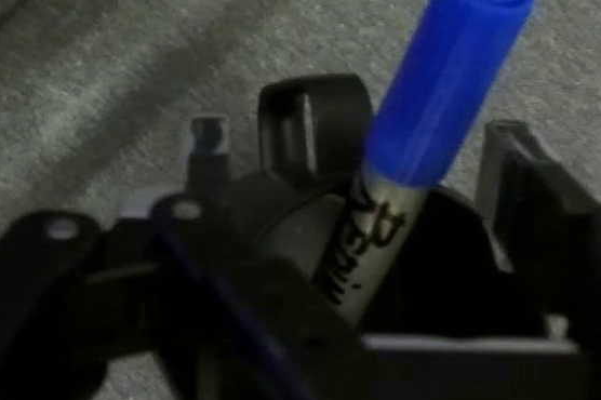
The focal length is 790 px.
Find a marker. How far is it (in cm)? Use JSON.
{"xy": [479, 5], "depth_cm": 13.1}
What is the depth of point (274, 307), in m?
0.093
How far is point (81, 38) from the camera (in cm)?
28.0
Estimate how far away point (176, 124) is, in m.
0.283
